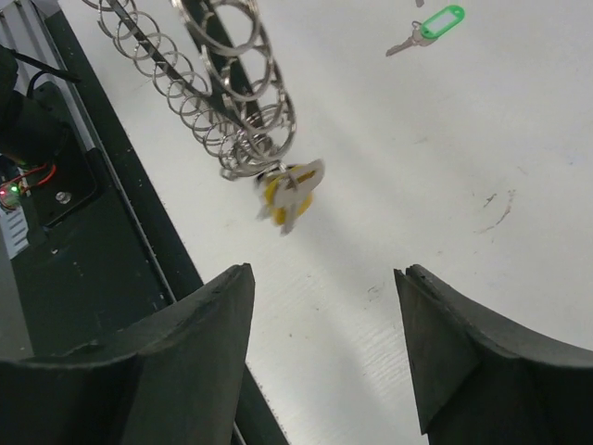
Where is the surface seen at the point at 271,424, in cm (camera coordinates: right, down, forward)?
(-1.7, 14.8, 29.3)

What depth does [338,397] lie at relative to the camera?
11.20 inches

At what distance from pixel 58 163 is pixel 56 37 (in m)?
0.241

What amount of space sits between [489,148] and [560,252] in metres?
0.101

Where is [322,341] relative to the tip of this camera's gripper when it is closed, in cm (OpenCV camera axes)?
(0.9, 7.2, 15.5)

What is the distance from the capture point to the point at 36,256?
0.420 metres

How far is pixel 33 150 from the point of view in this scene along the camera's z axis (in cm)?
43.9

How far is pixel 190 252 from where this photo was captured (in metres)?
0.369

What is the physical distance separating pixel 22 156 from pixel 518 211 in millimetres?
482

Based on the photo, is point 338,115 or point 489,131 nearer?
point 489,131

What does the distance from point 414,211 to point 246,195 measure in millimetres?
154

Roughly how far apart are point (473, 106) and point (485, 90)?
0.020 metres

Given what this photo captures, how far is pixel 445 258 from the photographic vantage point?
29.9 cm

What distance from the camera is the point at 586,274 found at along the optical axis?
26.5 centimetres

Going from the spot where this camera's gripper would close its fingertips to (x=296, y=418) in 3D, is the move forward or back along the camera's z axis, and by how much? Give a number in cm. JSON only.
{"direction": "forward", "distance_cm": 13.9}

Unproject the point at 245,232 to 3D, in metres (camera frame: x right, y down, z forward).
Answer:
(-0.045, 0.009, 0.360)

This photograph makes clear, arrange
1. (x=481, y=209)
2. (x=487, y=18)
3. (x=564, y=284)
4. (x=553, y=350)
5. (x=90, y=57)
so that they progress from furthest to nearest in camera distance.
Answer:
(x=90, y=57)
(x=487, y=18)
(x=481, y=209)
(x=564, y=284)
(x=553, y=350)

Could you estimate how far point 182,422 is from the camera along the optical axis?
80mm

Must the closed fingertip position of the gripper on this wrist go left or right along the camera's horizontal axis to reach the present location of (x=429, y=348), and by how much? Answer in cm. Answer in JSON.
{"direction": "right", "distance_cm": 2.5}

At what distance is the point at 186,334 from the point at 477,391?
0.192ft

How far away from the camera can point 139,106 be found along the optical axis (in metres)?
0.463

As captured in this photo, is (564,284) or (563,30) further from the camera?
(563,30)

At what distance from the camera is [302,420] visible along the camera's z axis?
0.286 metres

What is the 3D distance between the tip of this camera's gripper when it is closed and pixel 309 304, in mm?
175

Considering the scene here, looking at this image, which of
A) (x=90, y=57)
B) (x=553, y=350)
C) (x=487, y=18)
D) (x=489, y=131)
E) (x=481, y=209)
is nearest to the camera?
(x=553, y=350)

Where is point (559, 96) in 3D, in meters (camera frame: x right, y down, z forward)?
(0.223, -0.107, 0.321)

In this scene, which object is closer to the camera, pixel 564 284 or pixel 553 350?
pixel 553 350
